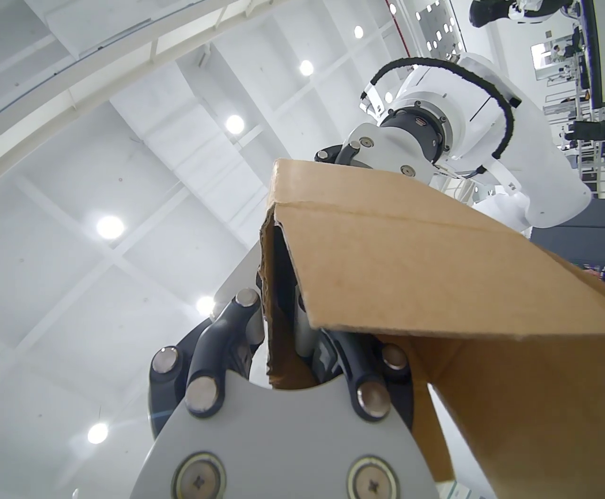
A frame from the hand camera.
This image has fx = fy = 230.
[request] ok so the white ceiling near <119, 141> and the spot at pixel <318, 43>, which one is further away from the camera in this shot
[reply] The spot at pixel <318, 43>
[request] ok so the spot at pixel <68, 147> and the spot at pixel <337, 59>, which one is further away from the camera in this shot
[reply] The spot at pixel <337, 59>
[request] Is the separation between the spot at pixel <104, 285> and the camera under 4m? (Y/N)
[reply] N
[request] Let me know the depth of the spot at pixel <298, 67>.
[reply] Roughly 5.78m
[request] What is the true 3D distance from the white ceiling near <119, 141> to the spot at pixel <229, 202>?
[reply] Roughly 2.85m
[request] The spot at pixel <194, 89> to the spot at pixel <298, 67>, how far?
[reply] Roughly 2.73m
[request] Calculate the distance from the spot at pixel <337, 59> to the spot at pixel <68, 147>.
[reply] Roughly 7.10m
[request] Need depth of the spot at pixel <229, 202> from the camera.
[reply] Roughly 5.51m
